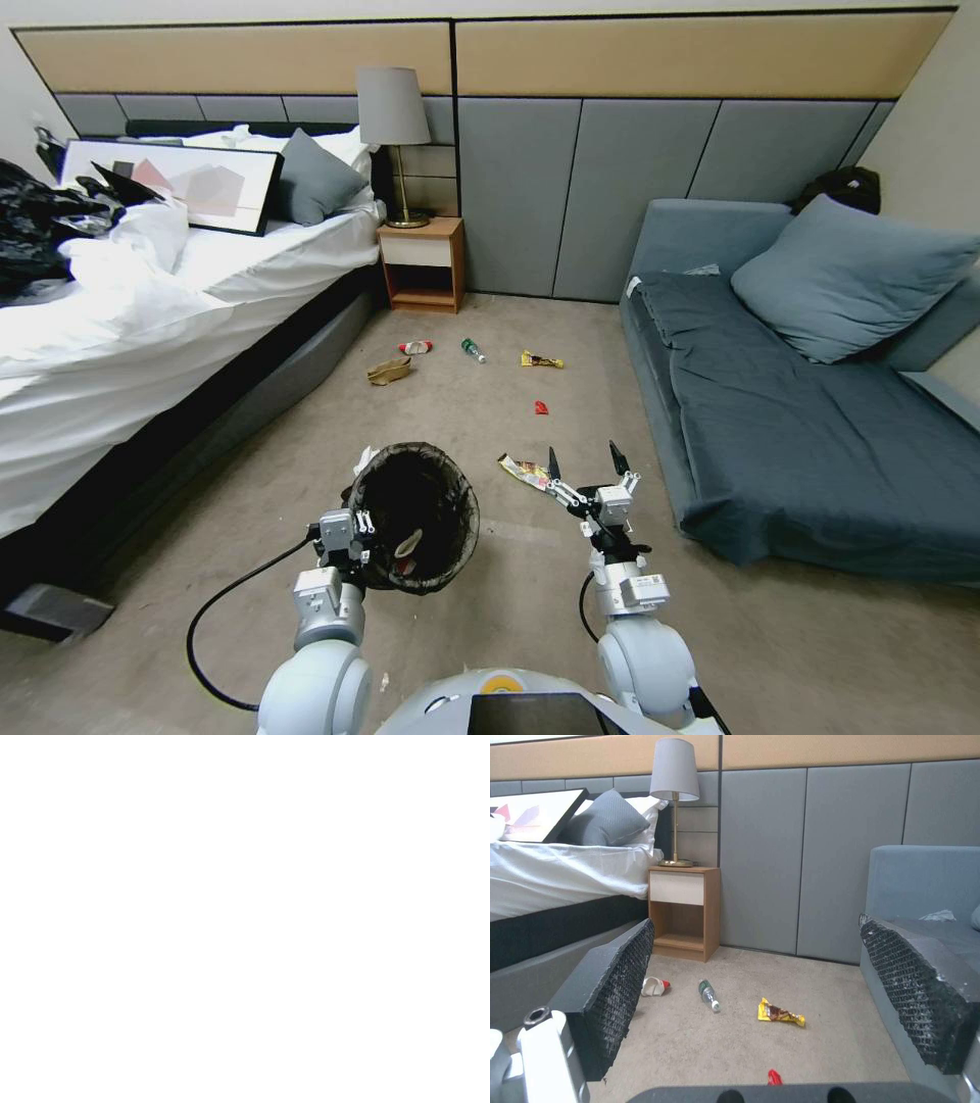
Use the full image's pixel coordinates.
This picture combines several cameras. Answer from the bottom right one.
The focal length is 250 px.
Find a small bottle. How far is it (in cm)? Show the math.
Position in the image: (709, 993)
Opposite edges: (701, 981), (716, 1012)
Size in the image = sqrt((716 - 701)**2 + (1012 - 981)**2) = 34 px
Actual size ~ 14.3 cm
Distance from the camera = focal length * actual size / size in the image = 250 * 14.3 / 34 = 105.1 cm
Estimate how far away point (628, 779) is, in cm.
193.0
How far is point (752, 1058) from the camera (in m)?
0.829
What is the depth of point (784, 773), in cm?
152.7
